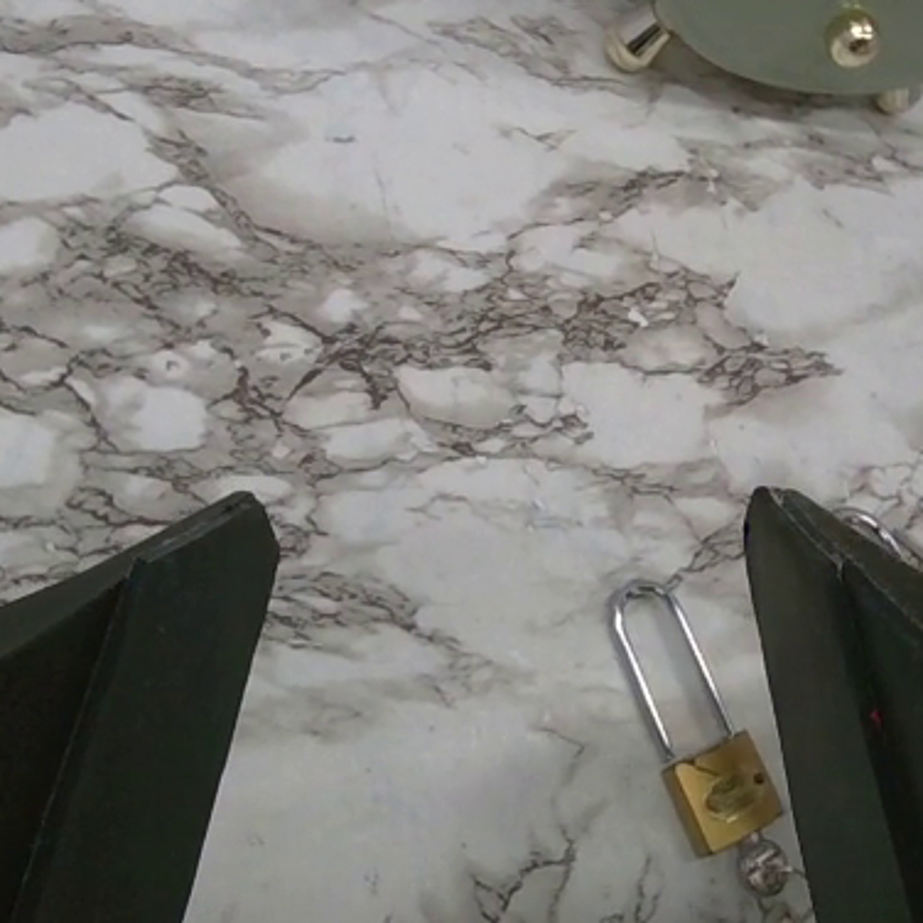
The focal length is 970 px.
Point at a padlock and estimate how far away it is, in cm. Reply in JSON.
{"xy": [722, 789], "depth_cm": 27.9}
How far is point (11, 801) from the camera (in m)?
0.077
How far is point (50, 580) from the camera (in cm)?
24.9
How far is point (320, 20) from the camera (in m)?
0.377
